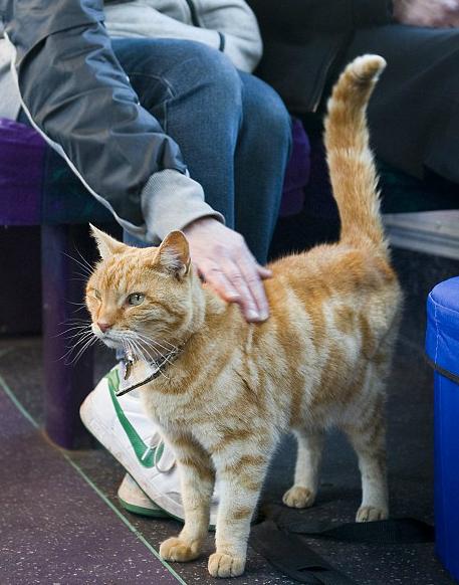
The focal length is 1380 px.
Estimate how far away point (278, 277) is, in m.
1.839
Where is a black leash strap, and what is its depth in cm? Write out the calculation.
Pixel: (354, 528)
Endpoints: (265, 516), (434, 536)
Size in pixels = √((434 - 265)² + (536 - 516)²) = 170 px
Physical size ≈ 23.2 cm
Distance from the camera = focal length · physical size / size in pixels = 1380 · 23.2 / 170 = 188.3 cm
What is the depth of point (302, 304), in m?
1.828
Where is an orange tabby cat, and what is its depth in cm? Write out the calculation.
Pixel: (264, 357)
Endpoints: (188, 558), (377, 59)
Size in pixels = √((377 - 188)² + (558 - 59)²) = 534 px
Physical size ≈ 69.3 cm
Distance from the camera = focal length · physical size / size in pixels = 1380 · 69.3 / 534 = 179.1 cm
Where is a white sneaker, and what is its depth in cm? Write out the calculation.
Pixel: (136, 446)
Endpoints: (95, 388), (212, 523)
Size in pixels = √((212 - 95)² + (523 - 388)²) = 179 px
Physical size ≈ 25.7 cm
Distance from the camera = focal length · physical size / size in pixels = 1380 · 25.7 / 179 = 198.1 cm
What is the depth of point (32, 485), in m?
2.091
